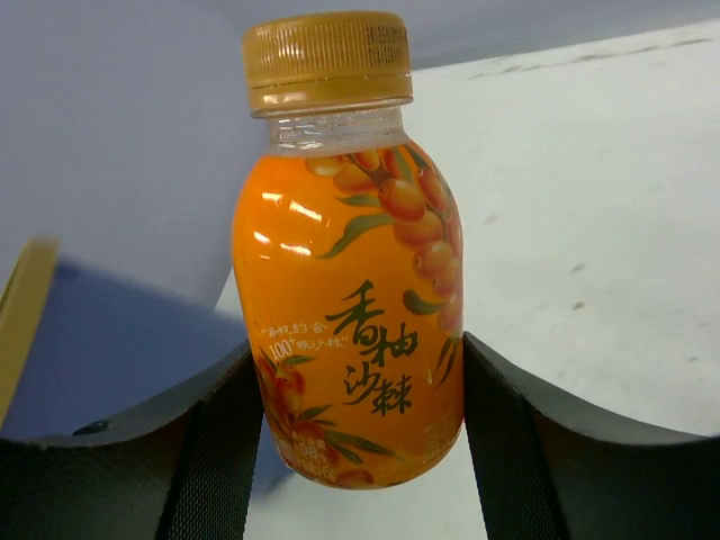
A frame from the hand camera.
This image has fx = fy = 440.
How much distance separates the camera from the point at 437,412?
0.116 m from the camera.
In this image, is the point at 554,133 over 0.2 m away from the camera? Answer yes or no.
yes
In this picture, how far from the camera is the bottle located at 350,304?
The bottle located at 350,304 sits about 0.098 m away.
How much more distant from the viewpoint is the point at 675,81 than the point at 405,227?
The point at 675,81 is 0.194 m farther back.
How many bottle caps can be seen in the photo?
There is one bottle cap.
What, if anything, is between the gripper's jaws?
An orange bottle with a yellow cap is between the gripper's jaws.
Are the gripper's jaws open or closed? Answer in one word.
Open
